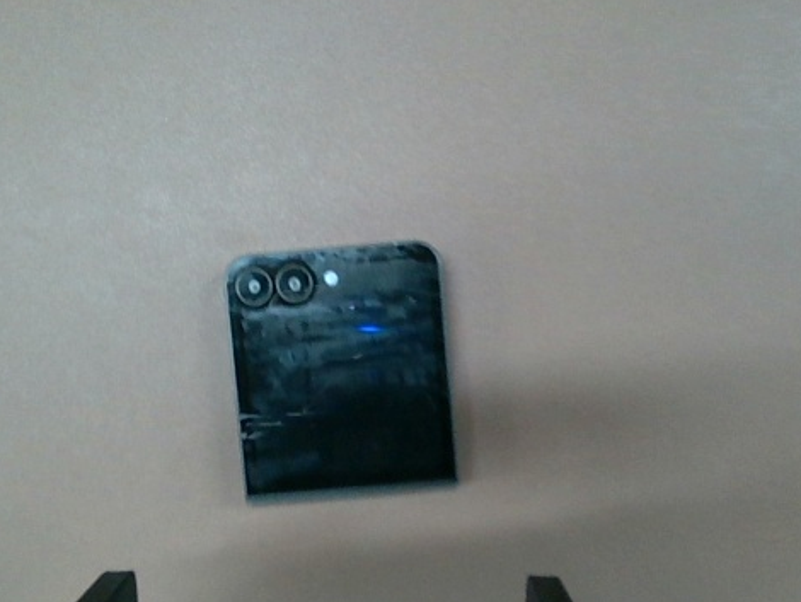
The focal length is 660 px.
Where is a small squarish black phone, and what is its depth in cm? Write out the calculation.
Position in the image: (345, 369)
Opposite edges: (330, 249), (351, 494)
Apparent size = sqrt((351 - 330)^2 + (494 - 249)^2) = 246 px
True size: about 8.3 cm
Distance = focal length * true size / apparent size = 660 * 8.3 / 246 = 22.3 cm
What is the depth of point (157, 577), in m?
0.238
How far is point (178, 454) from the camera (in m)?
0.234
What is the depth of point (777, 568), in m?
0.236
